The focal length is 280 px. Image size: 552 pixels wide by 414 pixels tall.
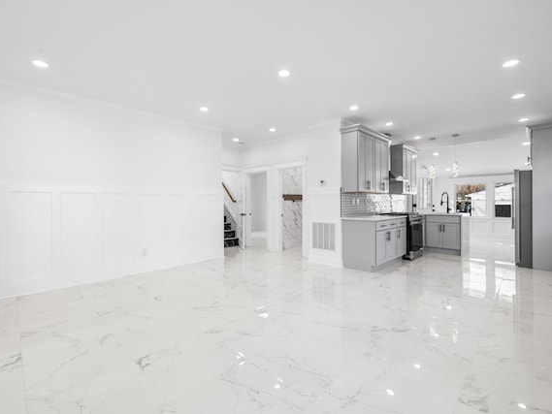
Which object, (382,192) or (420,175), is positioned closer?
(382,192)

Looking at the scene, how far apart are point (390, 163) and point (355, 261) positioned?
302 centimetres

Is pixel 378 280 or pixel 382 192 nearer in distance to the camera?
pixel 378 280

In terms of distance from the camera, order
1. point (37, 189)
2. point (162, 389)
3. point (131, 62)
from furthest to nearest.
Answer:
point (37, 189) → point (131, 62) → point (162, 389)

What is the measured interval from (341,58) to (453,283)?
3.68 m

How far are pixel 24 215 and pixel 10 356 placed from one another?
2268mm

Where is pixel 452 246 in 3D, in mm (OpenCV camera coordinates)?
(4231, 956, 6799)

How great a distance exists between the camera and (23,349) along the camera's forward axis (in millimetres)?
2331

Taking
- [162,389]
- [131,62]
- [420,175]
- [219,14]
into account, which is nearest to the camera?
[162,389]

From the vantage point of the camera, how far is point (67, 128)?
4120 millimetres

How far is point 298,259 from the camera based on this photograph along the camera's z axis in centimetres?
617

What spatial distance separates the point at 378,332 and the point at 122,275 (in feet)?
13.3

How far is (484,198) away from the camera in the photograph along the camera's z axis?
10820mm

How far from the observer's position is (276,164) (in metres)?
7.06

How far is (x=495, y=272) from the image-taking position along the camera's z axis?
16.7 feet

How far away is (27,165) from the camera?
3785 millimetres

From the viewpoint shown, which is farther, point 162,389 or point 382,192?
point 382,192

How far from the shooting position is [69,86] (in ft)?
12.6

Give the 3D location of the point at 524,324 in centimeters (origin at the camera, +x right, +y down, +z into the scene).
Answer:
(253, 120, 291)

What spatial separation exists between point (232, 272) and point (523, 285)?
4.52 metres

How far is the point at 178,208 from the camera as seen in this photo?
5434 mm

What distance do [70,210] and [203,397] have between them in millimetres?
3732

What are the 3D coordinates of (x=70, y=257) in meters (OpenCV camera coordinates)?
(-3.09, 0.76, 4.12)
